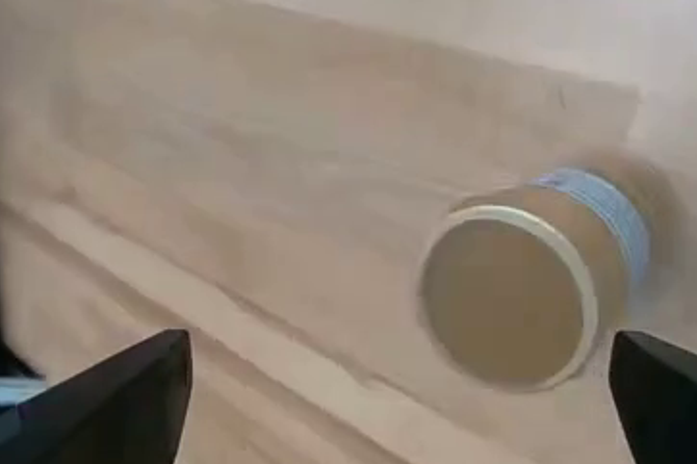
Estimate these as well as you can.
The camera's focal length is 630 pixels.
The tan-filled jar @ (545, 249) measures 0.055 meters across.
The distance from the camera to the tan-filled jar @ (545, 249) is 0.166 meters.
